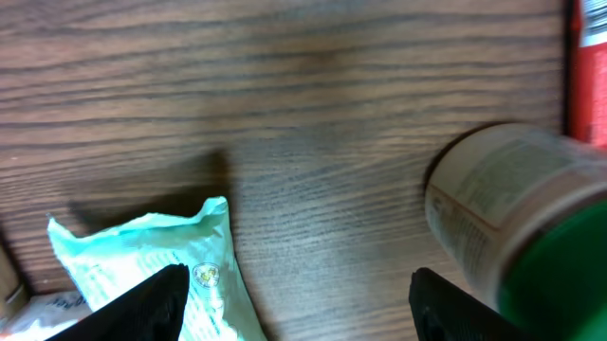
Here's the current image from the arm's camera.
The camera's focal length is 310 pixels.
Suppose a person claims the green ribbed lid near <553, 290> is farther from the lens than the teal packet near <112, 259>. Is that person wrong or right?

Wrong

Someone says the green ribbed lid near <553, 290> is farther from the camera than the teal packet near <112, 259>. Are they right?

No

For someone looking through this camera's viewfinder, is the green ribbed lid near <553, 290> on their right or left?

Right

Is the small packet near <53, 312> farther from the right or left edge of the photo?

Right

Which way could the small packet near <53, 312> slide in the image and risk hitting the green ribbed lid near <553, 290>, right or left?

Right

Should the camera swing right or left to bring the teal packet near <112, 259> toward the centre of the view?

Left

